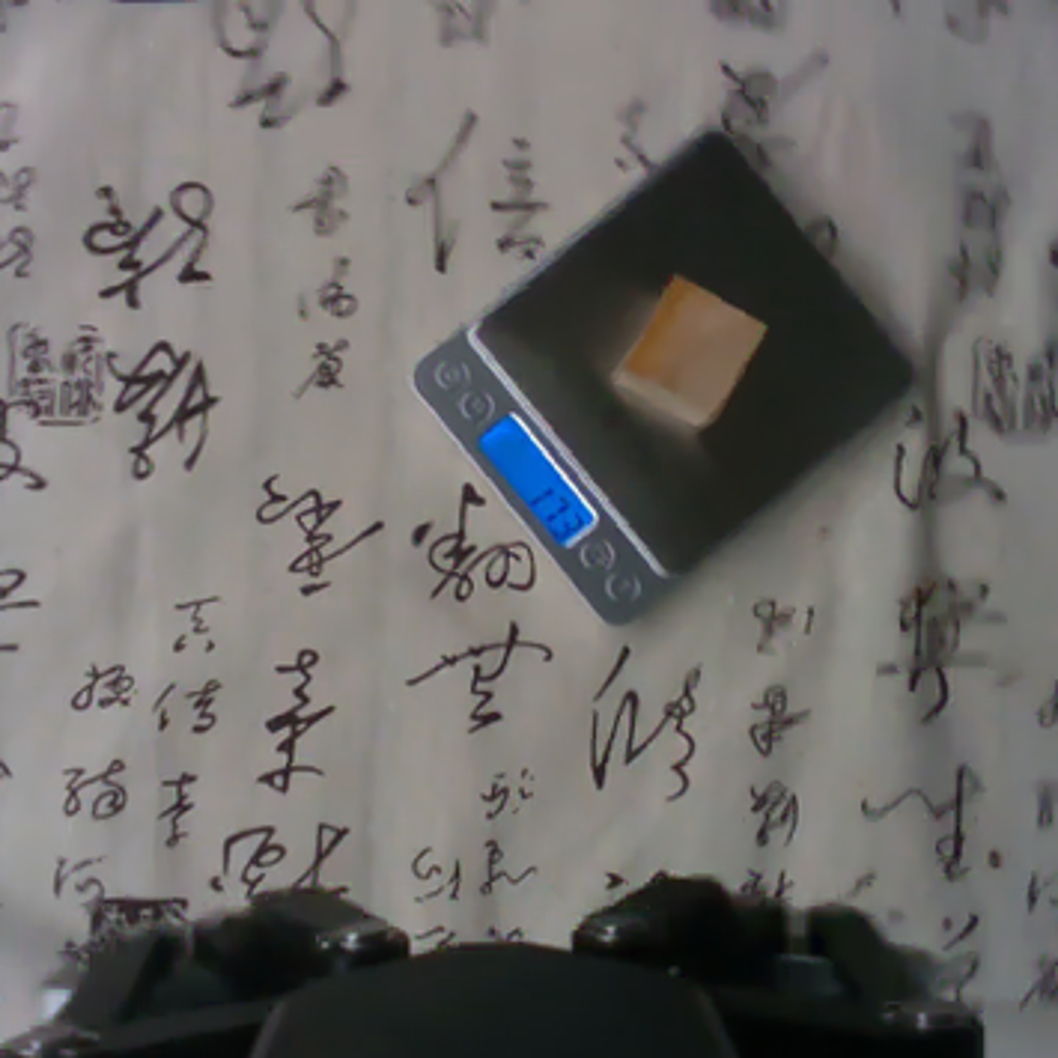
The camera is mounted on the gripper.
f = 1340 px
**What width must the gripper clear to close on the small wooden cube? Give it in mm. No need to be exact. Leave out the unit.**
30

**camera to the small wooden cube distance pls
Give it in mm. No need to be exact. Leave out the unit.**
386

